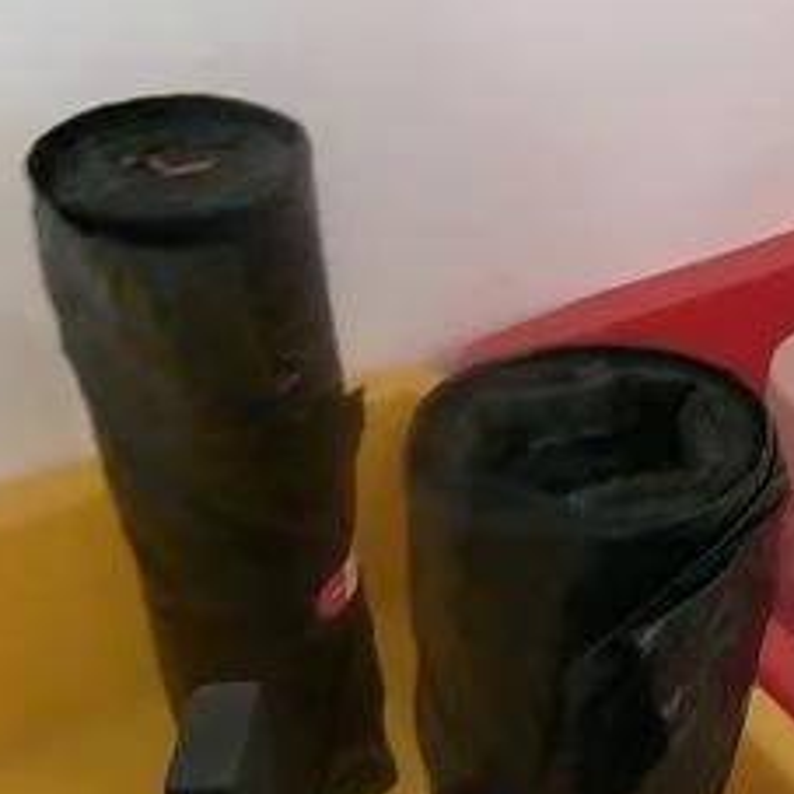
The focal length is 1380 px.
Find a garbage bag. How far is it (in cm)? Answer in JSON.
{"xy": [173, 208], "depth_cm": 21.6}
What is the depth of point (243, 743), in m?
0.163
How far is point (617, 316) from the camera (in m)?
0.372
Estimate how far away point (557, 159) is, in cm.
34.7
